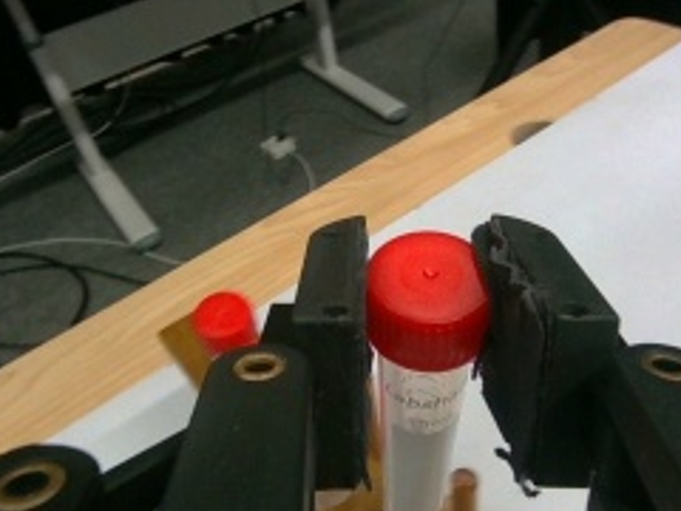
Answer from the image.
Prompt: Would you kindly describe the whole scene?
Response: A black two-jaw gripper is holding a red-capped plastic tube above a wooden table partly covered by a white sheet. Another red cap can be seen to the left, behind the gripper. Beyond the table, there is a grey floor with cables and the metal legs of other furniture.

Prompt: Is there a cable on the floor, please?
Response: Yes, there is.

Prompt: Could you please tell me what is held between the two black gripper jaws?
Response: It is a clear plastic tube with a red screw cap.

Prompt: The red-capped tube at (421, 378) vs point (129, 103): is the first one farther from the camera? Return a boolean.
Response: False

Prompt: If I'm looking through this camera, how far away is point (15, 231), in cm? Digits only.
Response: 159

